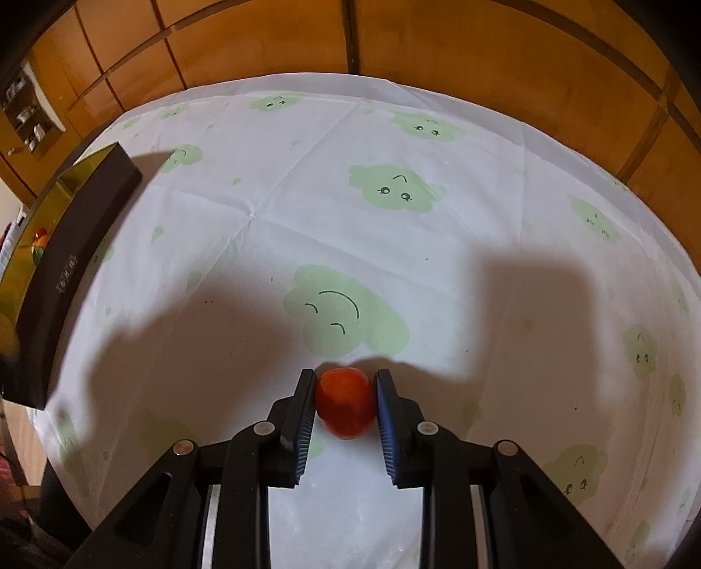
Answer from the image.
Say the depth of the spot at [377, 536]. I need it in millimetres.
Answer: About 92 millimetres
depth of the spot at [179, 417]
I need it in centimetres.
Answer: About 11.8 centimetres
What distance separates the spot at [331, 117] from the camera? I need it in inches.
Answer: About 8.1 inches
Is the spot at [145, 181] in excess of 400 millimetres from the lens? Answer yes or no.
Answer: No
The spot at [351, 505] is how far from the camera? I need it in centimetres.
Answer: About 10.0 centimetres
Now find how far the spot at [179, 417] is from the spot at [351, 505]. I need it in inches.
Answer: About 3.9 inches
